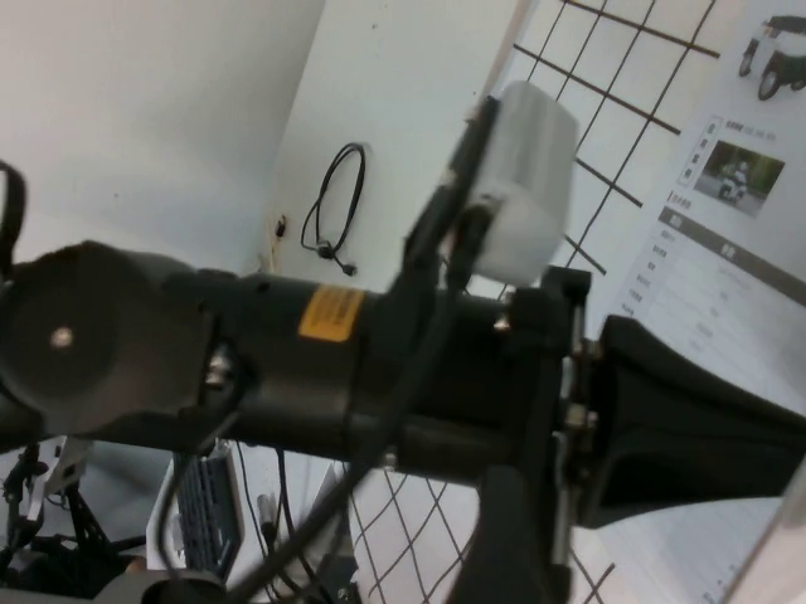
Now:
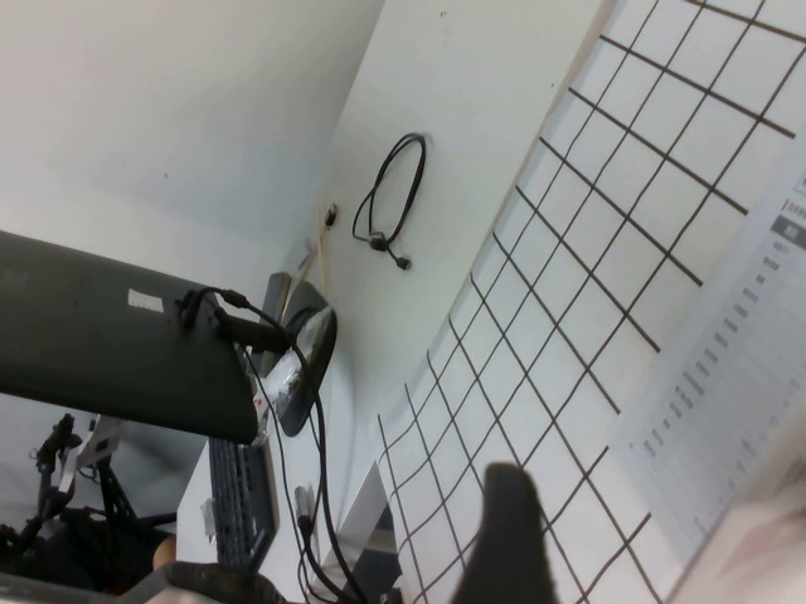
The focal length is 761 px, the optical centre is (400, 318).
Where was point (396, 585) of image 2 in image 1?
[353, 580]
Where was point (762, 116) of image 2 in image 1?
[652, 115]
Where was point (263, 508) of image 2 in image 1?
[228, 519]
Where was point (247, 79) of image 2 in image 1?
[191, 97]
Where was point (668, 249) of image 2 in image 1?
[577, 243]
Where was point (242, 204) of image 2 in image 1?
[194, 220]
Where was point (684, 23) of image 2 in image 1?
[584, 30]
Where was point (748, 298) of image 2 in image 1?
[641, 284]
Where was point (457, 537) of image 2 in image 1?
[406, 528]
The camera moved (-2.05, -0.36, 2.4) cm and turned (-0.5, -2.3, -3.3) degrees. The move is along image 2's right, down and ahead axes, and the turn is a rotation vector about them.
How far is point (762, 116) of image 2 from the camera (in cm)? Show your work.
Match in image 1: (652, 115)
Lens distortion: small
Corrected for the turn = (652, 115) rotated by (0.5, 2.3, 3.3) degrees = (699, 121)
Parallax in x = 699 − 762 = -63 px
Pixels from centre = 699 − 400 = 299 px
Depth = (focal length × move right − pixels from centre × move ahead) / parallax = (761 × (-2.05) − 299 × 2.4) / (-63) = (-1560.05 − 717.6) / (-63) = -2277.65 / (-63) = 36.2 cm
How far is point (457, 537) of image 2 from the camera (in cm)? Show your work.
Match in image 1: (406, 528)
Lens distortion: small
Corrected for the turn = (406, 528) rotated by (0.5, 2.3, 3.3) degrees = (425, 522)
Parallax in x = 425 − 457 = -32 px
Pixels from centre = 425 − 400 = 25 px
Depth = (focal length × move right − pixels from centre × move ahead) / parallax = (761 × (-2.05) − 25 × 2.4) / (-32) = (-1560.05 − 60) / (-32) = -1620.05 / (-32) = 50.6 cm
